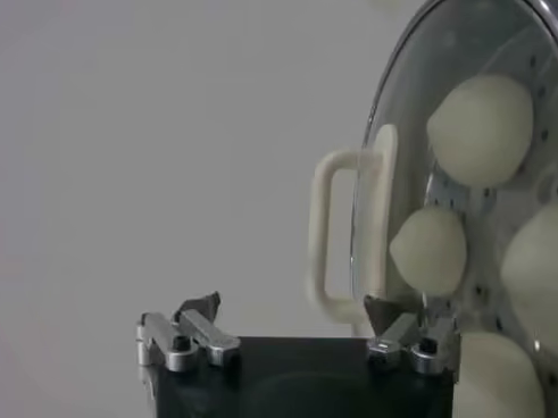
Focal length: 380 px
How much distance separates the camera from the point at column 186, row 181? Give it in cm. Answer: 58.2 centimetres
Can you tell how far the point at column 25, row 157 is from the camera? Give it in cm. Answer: 57.5 centimetres
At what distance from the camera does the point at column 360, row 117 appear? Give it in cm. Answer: 59.1 centimetres
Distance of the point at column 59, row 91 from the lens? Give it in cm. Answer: 57.4 centimetres
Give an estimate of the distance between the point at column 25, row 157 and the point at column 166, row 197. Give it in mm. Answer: 225 millimetres
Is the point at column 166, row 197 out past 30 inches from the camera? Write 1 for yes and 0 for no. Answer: 0
